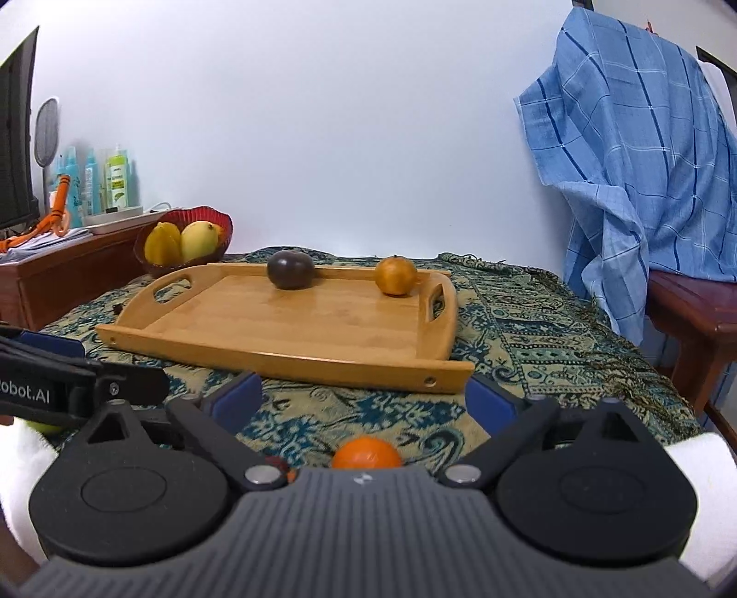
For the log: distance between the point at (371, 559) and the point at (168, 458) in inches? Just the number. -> 1.7
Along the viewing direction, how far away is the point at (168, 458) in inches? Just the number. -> 2.2
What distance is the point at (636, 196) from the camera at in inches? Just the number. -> 19.7
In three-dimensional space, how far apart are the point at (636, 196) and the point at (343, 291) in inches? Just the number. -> 23.4
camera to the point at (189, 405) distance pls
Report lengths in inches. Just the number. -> 3.2
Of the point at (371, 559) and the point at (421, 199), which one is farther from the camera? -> point at (421, 199)
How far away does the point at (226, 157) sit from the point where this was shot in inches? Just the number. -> 30.5
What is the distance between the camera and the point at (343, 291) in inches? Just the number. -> 17.4
